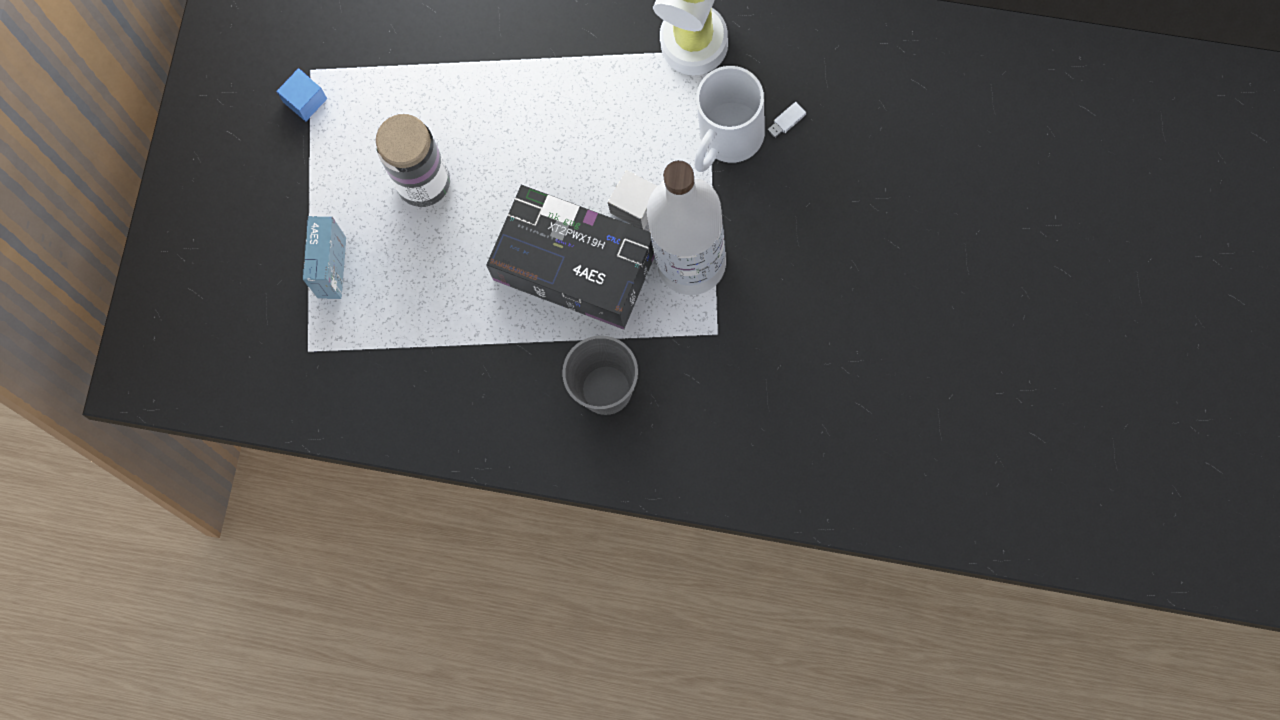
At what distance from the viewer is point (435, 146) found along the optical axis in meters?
2.398

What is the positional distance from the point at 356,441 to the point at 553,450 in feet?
0.708

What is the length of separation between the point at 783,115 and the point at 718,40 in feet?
0.361

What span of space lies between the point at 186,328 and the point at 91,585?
934 mm

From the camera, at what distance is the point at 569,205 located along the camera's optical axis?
242.7 centimetres

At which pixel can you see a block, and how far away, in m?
[302,94], 2.506 m

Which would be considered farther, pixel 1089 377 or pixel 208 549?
pixel 208 549

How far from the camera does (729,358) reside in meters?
2.440

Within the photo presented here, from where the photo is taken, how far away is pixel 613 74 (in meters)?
2.526

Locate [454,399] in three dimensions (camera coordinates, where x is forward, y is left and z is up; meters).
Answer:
(2.449, 0.202, -0.043)

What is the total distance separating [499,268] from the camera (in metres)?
2.416

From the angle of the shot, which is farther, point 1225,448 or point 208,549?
point 208,549

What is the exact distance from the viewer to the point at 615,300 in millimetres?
2399

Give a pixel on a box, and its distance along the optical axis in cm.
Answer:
[572,256], 241.4 cm

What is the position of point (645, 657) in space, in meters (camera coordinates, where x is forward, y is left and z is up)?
(3.216, -0.008, -0.426)

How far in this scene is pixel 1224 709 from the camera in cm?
314.7

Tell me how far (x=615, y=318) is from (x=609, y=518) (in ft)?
2.932

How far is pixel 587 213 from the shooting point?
2.424 metres
